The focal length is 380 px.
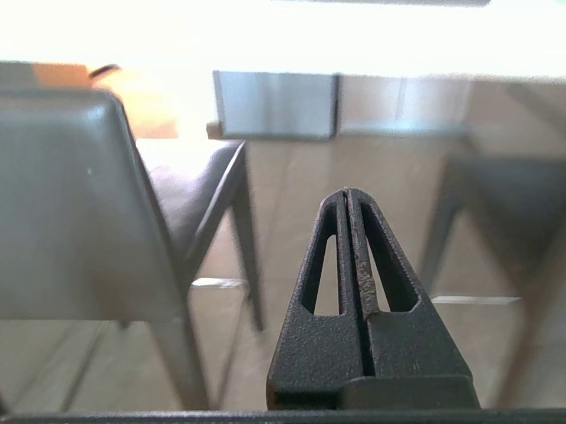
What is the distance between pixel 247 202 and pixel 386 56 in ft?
1.879

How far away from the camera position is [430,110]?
206.7cm

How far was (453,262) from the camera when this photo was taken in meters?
1.275

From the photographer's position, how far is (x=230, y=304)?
1171 millimetres

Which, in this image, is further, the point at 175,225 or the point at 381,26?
the point at 175,225

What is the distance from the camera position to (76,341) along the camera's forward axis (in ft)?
3.562

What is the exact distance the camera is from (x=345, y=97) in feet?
6.810

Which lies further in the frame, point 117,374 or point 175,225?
point 117,374

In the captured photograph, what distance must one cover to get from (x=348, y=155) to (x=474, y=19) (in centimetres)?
175.0

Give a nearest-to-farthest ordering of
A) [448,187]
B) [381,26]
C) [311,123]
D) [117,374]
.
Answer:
[381,26] < [448,187] < [117,374] < [311,123]

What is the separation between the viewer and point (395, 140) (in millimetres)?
2113

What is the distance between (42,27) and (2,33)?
0.031m

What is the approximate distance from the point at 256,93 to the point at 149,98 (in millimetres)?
1125

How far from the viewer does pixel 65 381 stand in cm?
98.8

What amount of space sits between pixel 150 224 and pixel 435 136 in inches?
81.42

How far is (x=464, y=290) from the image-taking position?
116.9cm

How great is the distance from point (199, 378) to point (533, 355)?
419 millimetres

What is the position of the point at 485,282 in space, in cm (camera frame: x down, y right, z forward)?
(23.2, 66.5, 119.3)

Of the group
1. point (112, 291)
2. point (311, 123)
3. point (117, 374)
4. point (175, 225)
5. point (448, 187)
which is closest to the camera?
point (112, 291)

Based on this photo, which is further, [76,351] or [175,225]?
[76,351]

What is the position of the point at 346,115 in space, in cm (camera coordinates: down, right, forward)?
(-54.4, 36.3, 213.3)

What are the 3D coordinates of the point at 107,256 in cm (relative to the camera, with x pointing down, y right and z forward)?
(4.4, -17.0, 38.7)

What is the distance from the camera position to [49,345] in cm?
105.5
